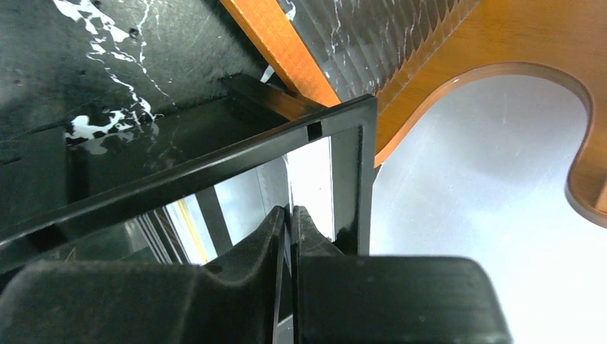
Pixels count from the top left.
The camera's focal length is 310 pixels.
point x=567, y=285 farther than point x=112, y=127 by - 6.7cm
point x=530, y=228 farther than point x=212, y=144 by - 10.4cm
point x=370, y=87 farther than point x=326, y=93 by - 4.0cm
depth to point x=431, y=41 - 24.3cm
